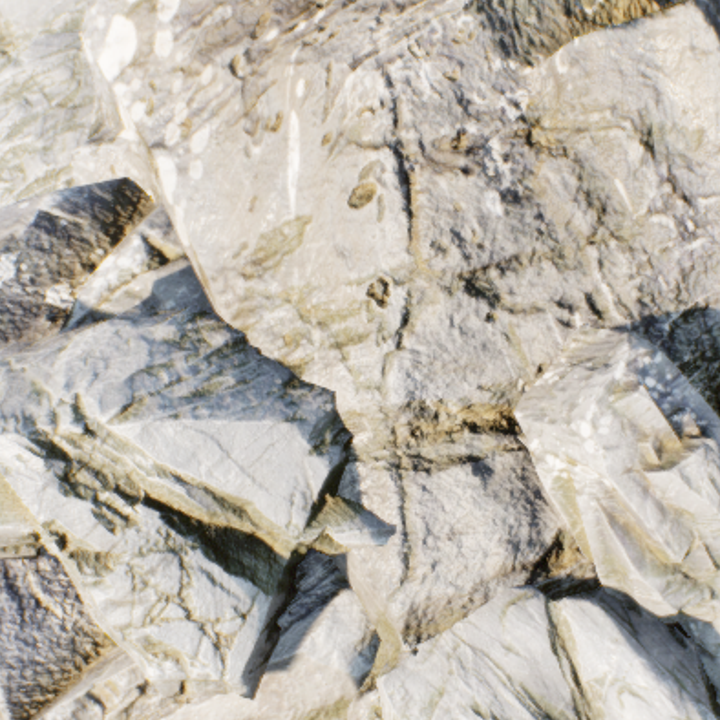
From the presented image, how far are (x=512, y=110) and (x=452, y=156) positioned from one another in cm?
119

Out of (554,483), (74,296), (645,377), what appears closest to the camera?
(645,377)

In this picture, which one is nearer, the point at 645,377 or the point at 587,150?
the point at 645,377

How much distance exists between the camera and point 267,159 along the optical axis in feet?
32.9

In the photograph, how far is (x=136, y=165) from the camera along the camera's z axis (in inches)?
446

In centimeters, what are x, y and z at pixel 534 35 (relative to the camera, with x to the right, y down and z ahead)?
(275, -492, 945)

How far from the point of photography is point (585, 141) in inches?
358

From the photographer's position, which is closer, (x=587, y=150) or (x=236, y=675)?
(x=236, y=675)

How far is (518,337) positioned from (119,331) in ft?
20.7

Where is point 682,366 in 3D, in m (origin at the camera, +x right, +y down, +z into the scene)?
(5.14, 0.12, 8.84)

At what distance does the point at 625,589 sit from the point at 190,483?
668 cm

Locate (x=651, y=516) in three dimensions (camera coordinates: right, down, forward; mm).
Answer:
(3994, 2141, 7414)

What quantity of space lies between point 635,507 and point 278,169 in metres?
7.45

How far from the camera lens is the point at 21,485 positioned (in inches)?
336

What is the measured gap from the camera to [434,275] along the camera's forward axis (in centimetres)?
904

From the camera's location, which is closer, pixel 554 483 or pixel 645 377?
pixel 645 377

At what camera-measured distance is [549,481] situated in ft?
27.1

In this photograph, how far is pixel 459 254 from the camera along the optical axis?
29.8ft

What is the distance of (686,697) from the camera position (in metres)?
7.24

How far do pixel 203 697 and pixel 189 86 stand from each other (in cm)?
1000

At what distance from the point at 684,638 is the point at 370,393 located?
20.8ft

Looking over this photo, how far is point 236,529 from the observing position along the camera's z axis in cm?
890

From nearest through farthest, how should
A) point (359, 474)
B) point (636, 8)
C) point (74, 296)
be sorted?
point (359, 474), point (636, 8), point (74, 296)
